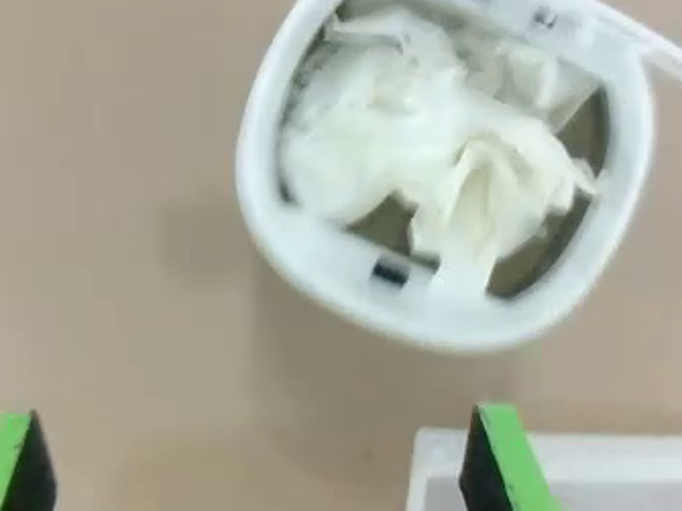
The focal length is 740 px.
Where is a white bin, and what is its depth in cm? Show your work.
Position in the image: (391, 294)
Edges: (275, 38), (616, 246)
Size in pixels = sqrt((616 - 275)^2 + (246 - 38)^2) = 399 px
Real size: about 13.3 cm
Distance = focal length * real size / size in pixels = 740 * 13.3 / 399 = 24.7 cm
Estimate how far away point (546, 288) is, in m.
0.246
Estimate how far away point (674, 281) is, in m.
0.378
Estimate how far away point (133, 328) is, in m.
0.382
